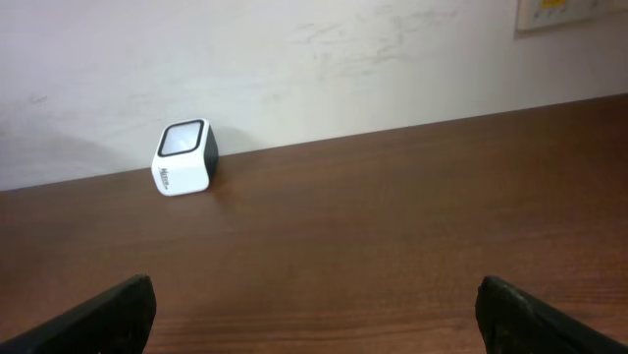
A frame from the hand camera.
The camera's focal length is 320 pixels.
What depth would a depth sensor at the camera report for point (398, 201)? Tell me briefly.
Looking through the camera, point (398, 201) is about 41.2 centimetres away.

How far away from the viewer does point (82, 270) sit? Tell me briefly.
From the viewpoint of this photo, point (82, 270) is 40.4 centimetres away.

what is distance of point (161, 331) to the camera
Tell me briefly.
Point (161, 331) has a depth from the camera of 30.1 centimetres.

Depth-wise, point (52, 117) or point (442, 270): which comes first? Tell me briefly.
Between point (442, 270) and point (52, 117), the nearer to the camera turns out to be point (442, 270).

